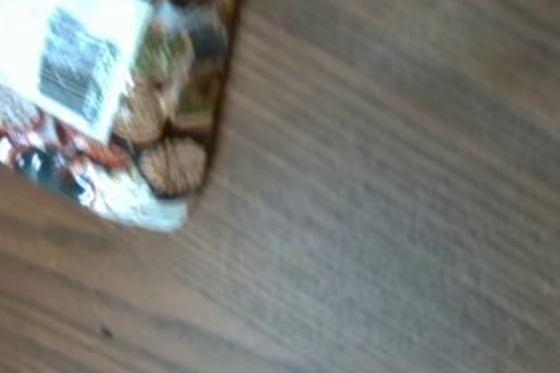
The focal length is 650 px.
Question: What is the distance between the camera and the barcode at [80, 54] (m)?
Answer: Roughly 0.132 meters from the viewpoint.

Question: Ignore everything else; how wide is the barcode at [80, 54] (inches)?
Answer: 0.6 inches or so.

